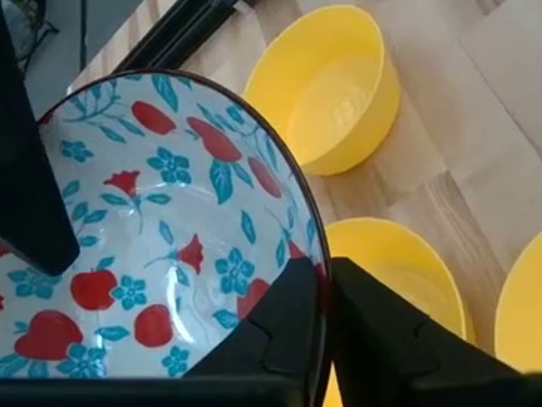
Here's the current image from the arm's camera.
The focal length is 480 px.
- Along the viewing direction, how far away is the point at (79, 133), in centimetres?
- Somewhere near 13.9 cm.
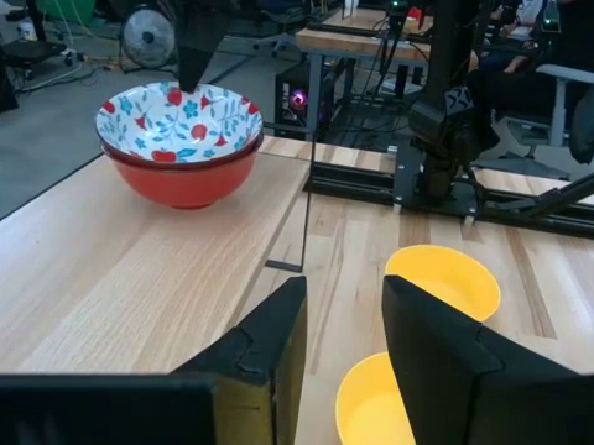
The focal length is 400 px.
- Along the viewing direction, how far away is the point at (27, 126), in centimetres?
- Somewhere near 278.2 cm.
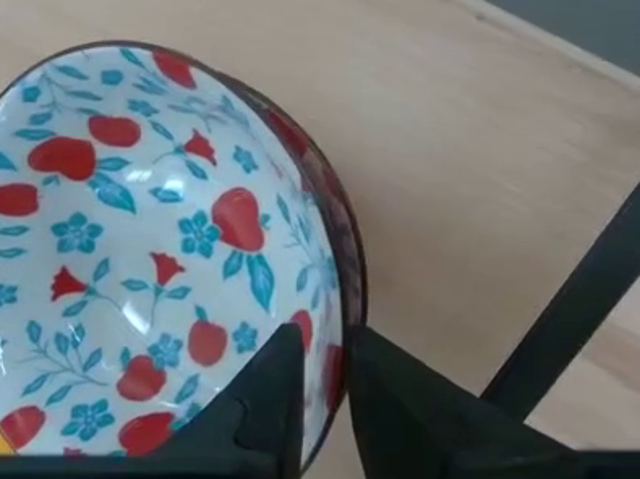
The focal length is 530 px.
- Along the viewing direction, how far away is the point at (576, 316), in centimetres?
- Somewhere near 13.9 cm.
